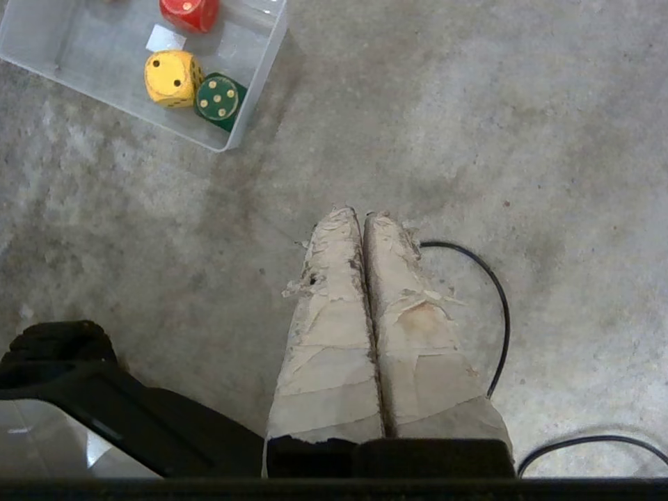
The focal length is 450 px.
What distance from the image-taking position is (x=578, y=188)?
1.722 feet

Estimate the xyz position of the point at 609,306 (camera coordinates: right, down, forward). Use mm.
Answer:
(327, 66, 537)

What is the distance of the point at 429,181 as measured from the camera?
1.740ft

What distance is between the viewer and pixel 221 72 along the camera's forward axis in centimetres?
52.5

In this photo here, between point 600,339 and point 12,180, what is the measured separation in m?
0.744

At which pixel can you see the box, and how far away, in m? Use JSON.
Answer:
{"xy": [83, 55], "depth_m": 0.528}

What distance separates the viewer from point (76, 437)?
1.008 ft

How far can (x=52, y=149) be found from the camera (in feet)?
1.774

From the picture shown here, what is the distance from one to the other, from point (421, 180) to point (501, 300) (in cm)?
17.2

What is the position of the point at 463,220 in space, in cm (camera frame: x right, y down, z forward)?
(15.1, -3.5, 53.3)

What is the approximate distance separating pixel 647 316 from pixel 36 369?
2.099ft

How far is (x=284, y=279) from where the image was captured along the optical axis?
1.798 ft

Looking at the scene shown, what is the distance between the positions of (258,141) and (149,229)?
17.2 cm

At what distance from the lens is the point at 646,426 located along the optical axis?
552mm

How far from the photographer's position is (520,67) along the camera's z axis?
51.5 cm
